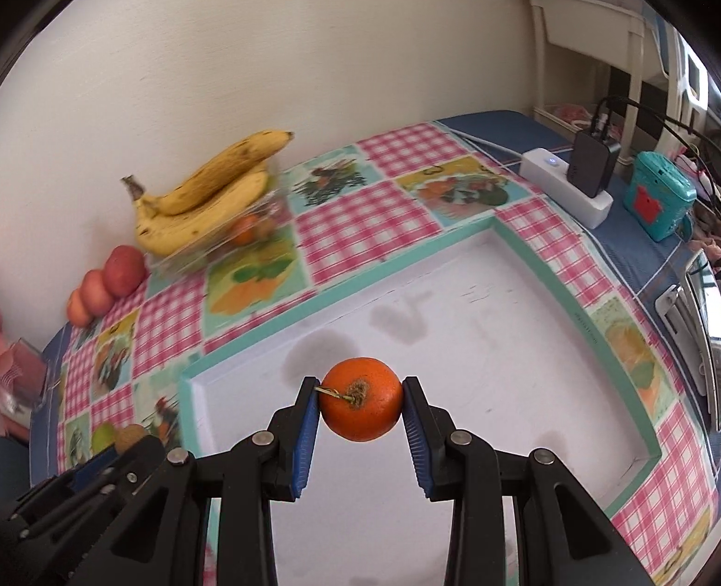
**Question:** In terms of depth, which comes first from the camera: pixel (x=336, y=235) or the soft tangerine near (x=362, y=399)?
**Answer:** The closer one is the soft tangerine near (x=362, y=399).

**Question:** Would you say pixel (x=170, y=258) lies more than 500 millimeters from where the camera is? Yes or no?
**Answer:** No.

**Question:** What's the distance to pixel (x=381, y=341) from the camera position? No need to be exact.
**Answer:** It's about 20 centimeters away.

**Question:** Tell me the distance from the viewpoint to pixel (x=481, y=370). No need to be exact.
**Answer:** The camera is 17 centimeters from pixel (x=481, y=370).

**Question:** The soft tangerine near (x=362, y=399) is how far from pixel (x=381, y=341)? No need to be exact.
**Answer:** 10 centimeters or so.

